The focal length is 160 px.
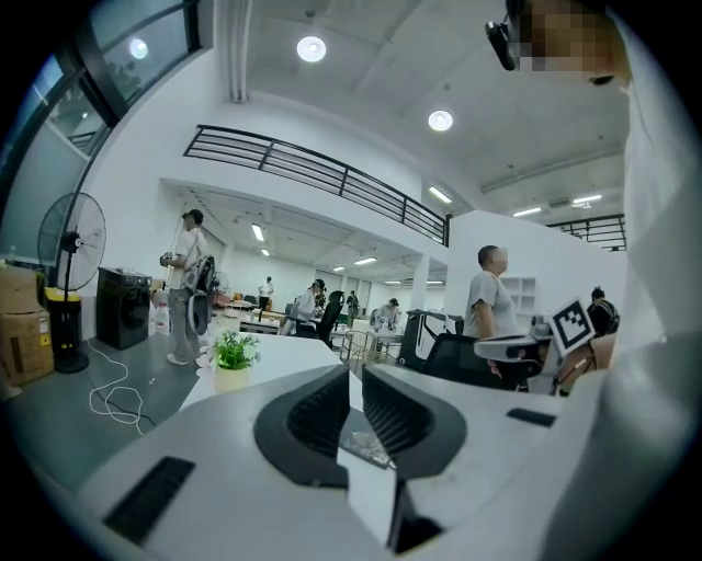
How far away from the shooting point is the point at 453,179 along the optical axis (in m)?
4.169

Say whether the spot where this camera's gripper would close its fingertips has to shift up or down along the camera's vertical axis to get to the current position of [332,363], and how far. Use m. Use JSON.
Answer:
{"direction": "down", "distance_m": 0.376}

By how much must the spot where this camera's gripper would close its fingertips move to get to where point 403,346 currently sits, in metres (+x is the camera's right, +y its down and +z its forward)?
(0.965, 1.209, 2.834)

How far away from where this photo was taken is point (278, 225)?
360.2 centimetres

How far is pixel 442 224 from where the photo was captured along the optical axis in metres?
4.223

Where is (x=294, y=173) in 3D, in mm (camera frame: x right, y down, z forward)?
(-1055, -1973, 2619)

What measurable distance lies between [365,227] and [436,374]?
8.643 feet

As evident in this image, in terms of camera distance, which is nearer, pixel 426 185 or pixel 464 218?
pixel 464 218

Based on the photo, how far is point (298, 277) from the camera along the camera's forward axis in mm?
6911

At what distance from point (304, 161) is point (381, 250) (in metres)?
2.854

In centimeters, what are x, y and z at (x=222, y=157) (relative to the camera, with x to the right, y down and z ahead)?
(-233.0, -222.7, 207.0)

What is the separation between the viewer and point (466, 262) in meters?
3.398

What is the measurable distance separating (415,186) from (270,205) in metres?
3.582

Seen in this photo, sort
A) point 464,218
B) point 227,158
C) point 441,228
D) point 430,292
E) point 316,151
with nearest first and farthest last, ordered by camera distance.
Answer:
point 227,158, point 316,151, point 464,218, point 441,228, point 430,292

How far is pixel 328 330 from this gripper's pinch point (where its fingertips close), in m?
1.987

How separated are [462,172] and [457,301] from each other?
4.534m

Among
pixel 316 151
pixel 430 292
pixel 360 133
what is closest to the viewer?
pixel 316 151

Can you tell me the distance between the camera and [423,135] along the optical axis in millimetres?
3648

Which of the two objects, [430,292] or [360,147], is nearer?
[360,147]

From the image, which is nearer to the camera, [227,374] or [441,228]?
[227,374]

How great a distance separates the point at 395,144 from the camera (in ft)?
10.931

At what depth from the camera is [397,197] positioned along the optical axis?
3515mm

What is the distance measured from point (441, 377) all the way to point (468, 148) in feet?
20.717

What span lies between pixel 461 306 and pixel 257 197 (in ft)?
14.837

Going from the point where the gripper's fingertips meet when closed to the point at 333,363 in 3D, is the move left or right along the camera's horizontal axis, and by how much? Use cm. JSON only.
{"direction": "left", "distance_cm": 10.2}

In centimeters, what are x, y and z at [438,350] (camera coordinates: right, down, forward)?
(49.6, 40.0, 84.6)

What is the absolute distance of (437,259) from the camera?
3.697 m
